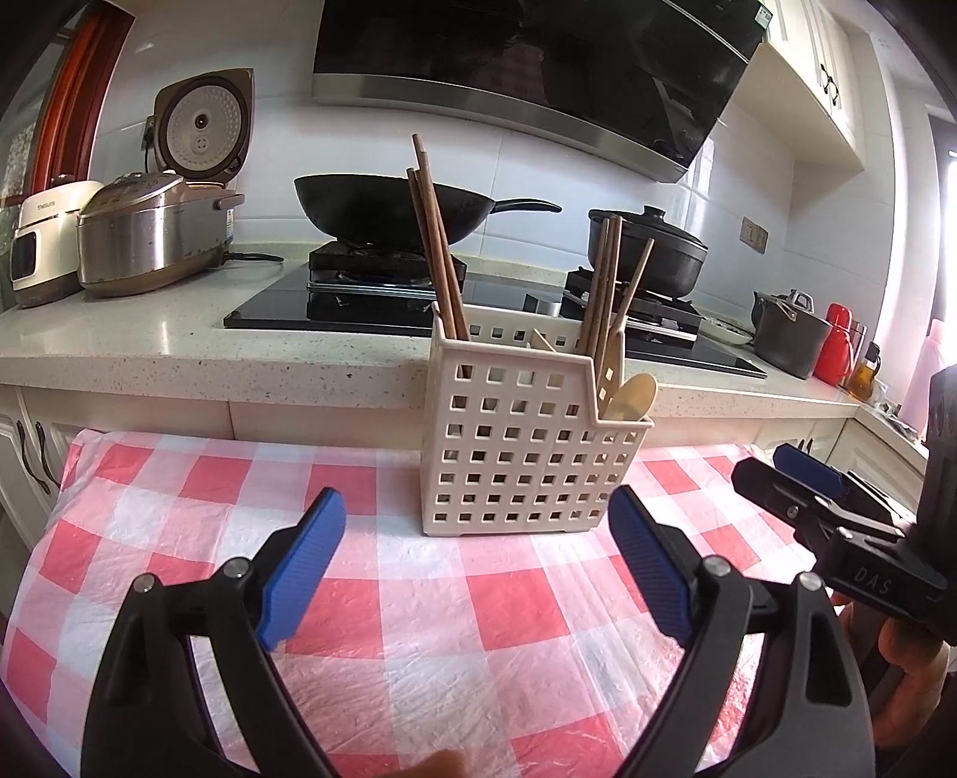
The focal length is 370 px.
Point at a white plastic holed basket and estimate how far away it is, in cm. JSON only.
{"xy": [520, 452], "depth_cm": 22.3}
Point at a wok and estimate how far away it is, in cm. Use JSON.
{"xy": [357, 209], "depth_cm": 38.9}
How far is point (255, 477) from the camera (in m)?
0.260
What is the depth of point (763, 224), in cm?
94.9
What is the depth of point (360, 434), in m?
0.319
